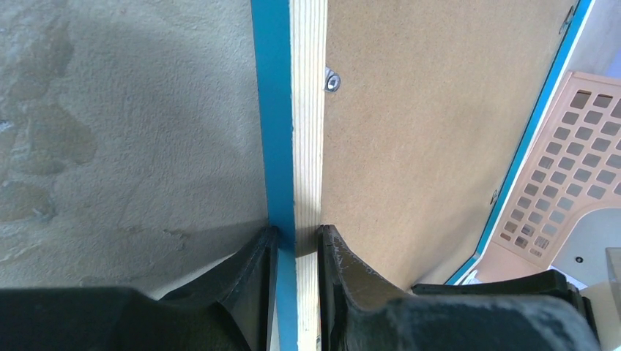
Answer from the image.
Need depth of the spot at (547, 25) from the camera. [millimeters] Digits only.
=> 278
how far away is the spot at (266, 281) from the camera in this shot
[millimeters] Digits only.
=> 107
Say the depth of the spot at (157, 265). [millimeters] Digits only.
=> 118
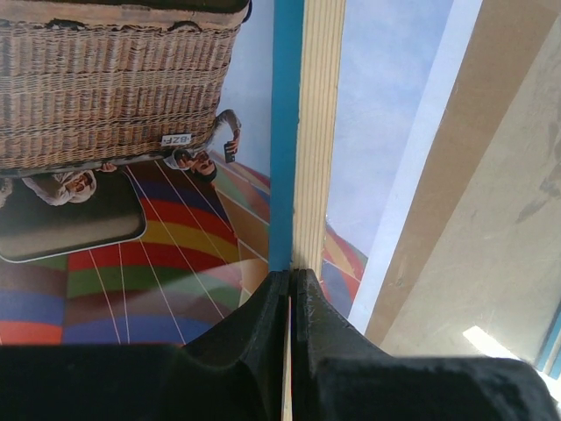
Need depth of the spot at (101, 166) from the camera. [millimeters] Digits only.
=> 122
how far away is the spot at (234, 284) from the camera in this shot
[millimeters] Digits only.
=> 161
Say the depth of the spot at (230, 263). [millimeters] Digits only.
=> 156
